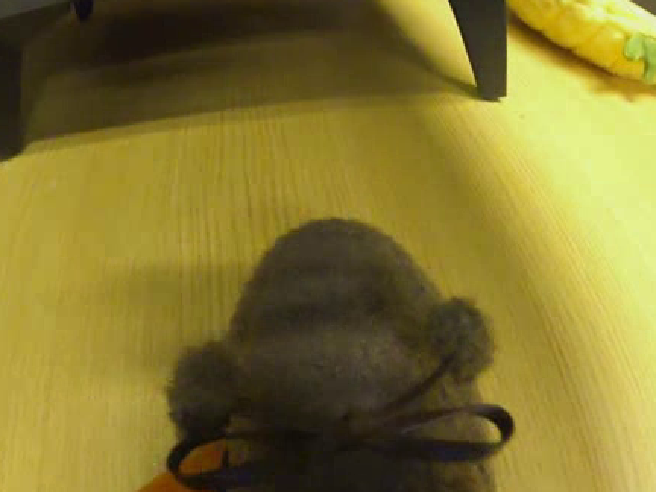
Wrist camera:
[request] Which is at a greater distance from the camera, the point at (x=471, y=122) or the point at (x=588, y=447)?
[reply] the point at (x=471, y=122)
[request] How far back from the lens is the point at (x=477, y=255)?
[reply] ~222 millimeters
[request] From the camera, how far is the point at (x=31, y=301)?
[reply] ~204 millimeters
